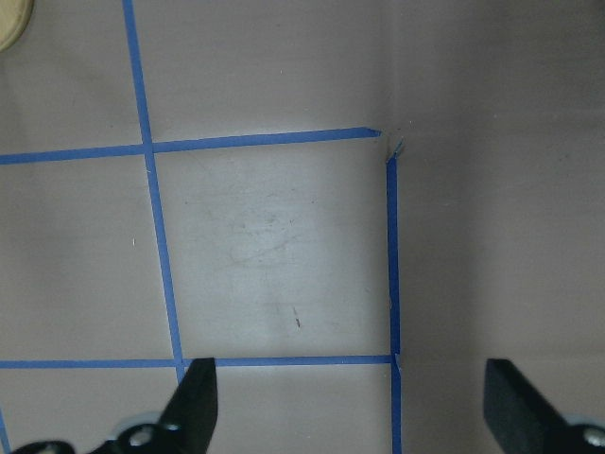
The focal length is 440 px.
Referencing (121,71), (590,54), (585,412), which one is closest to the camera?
(590,54)

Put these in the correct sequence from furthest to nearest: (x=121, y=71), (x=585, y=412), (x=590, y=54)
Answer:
(x=585, y=412) > (x=121, y=71) > (x=590, y=54)

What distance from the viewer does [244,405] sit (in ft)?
1.628

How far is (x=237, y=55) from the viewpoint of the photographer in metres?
0.413

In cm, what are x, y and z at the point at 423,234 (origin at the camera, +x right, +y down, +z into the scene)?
(11.7, 0.8, 43.6)

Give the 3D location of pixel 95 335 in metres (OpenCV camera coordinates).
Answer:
(-0.238, 0.123, 0.493)

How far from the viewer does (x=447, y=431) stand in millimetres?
481

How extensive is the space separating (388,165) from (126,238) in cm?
28.3

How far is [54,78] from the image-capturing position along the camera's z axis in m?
0.433

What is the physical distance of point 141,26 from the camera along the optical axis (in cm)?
41.5

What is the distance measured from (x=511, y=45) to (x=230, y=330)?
39.4 centimetres

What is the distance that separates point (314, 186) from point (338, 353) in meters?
0.182

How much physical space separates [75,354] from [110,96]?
0.958 feet

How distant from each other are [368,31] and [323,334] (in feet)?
0.998

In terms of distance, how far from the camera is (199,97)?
425 mm

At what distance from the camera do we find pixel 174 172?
444 millimetres

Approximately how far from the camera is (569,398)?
0.460m

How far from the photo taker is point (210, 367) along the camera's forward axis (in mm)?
143

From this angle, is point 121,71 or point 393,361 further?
point 393,361

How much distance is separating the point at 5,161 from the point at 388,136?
0.395m

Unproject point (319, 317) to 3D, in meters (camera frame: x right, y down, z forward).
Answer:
(0.013, 0.097, 0.465)

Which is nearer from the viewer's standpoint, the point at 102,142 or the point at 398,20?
the point at 398,20
